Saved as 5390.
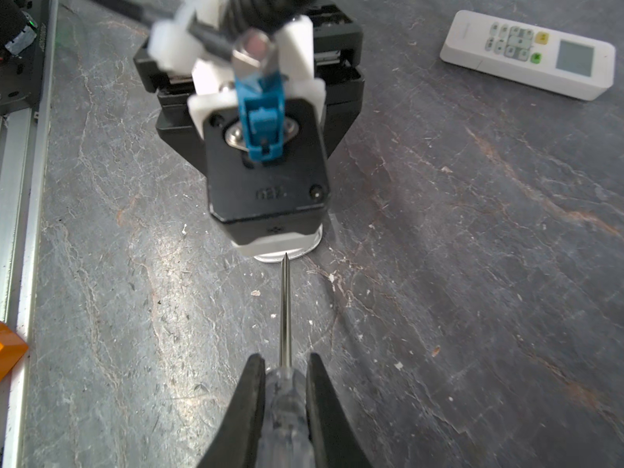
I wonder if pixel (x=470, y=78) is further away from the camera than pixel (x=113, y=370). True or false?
true
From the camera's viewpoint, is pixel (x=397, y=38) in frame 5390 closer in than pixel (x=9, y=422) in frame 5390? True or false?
false
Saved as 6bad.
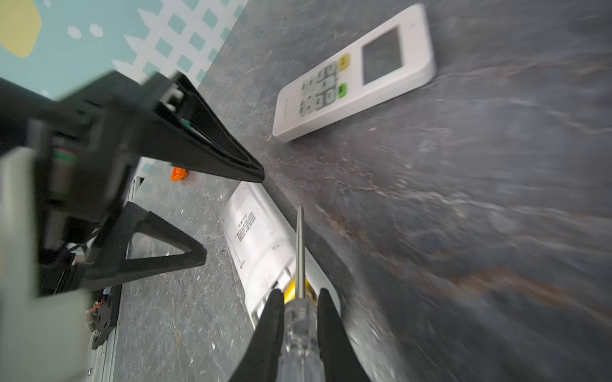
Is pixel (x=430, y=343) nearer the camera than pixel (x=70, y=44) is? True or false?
true
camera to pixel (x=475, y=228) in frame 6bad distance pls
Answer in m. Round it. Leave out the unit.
0.10
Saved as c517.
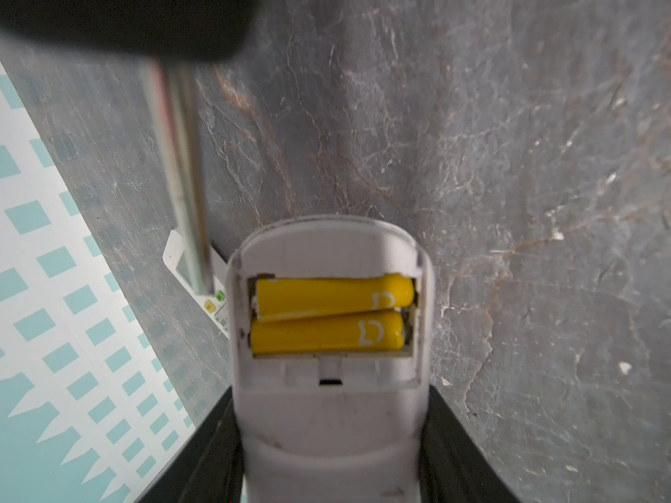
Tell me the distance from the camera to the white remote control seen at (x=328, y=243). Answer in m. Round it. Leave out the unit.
0.07
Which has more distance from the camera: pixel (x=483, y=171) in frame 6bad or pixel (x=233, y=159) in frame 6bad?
pixel (x=233, y=159) in frame 6bad
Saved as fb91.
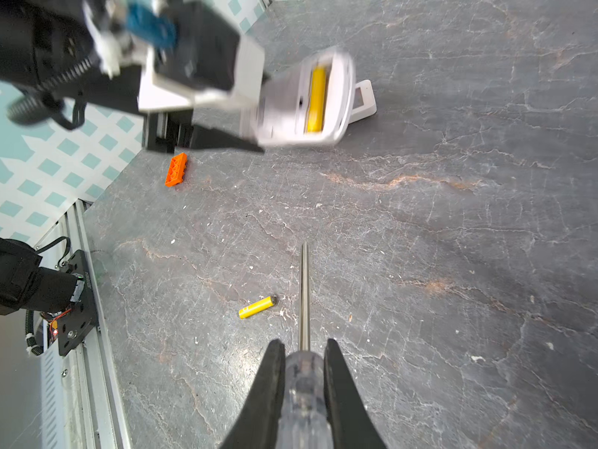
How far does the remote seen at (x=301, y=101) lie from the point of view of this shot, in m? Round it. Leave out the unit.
0.19
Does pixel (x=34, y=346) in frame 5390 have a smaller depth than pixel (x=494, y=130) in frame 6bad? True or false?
false
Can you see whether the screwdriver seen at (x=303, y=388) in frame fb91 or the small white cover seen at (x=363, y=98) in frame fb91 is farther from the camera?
small white cover
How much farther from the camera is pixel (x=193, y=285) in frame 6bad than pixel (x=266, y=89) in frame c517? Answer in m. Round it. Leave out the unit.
0.11
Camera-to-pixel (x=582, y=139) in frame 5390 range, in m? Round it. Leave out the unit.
0.24
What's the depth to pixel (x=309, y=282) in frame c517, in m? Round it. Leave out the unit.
0.08
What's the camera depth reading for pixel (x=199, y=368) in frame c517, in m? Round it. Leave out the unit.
0.38
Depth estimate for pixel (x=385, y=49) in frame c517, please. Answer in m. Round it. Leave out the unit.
0.10
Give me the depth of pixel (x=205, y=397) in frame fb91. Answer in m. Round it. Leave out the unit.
0.28
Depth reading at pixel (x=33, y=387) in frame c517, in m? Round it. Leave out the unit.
0.37
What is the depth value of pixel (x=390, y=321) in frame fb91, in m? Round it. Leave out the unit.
0.23
